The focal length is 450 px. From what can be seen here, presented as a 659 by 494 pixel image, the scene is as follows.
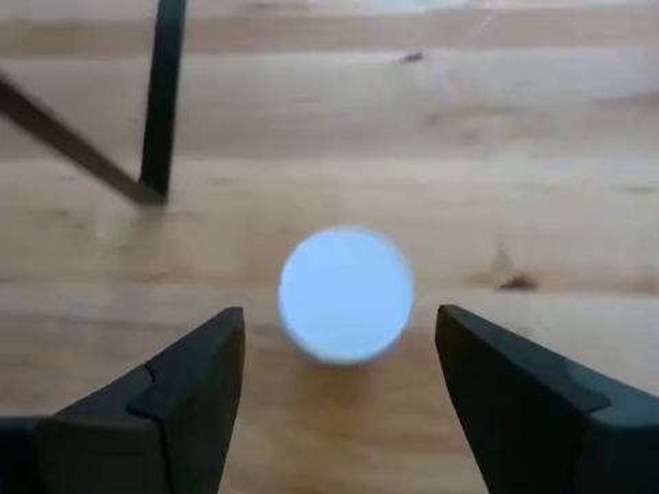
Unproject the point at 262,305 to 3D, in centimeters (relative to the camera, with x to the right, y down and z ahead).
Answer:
(-2.3, 2.0, 15.2)

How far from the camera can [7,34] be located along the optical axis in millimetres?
177

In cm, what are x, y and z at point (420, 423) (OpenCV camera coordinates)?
(2.9, 5.6, 14.3)

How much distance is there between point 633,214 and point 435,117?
75 millimetres

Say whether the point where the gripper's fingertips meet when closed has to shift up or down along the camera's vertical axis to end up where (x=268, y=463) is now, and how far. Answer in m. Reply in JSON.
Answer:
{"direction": "down", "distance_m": 0.050}

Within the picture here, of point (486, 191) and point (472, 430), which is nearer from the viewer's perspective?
point (472, 430)

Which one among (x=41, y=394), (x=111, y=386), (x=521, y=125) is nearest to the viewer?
(x=111, y=386)

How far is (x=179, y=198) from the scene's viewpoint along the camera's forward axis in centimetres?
16.0

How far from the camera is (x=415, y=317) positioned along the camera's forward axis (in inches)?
5.91

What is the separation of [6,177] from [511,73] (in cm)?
19.7

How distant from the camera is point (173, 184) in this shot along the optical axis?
16.2 cm

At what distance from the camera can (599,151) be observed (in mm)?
160

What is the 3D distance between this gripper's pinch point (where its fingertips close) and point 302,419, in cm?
5.2

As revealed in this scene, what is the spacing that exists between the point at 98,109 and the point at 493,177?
0.501 ft

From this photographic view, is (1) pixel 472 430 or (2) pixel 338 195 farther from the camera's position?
(2) pixel 338 195

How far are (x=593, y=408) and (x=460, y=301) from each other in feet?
0.30

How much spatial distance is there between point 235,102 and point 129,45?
0.05m

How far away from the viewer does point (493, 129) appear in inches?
6.52

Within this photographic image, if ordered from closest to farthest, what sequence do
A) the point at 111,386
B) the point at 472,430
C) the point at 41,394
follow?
1. the point at 111,386
2. the point at 472,430
3. the point at 41,394

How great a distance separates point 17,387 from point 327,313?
0.13 metres

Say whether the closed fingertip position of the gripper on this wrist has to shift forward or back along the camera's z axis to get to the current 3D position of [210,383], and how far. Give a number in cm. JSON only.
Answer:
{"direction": "back", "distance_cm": 3.3}

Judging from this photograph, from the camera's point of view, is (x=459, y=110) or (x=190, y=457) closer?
(x=190, y=457)

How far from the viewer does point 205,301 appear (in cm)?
15.2

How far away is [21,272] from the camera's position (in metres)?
0.15

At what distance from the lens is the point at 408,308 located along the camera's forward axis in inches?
3.39

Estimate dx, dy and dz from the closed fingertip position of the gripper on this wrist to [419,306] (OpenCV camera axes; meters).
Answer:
(0.025, 0.001, 0.041)

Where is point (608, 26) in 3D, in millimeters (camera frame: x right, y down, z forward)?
(104, -82, 170)
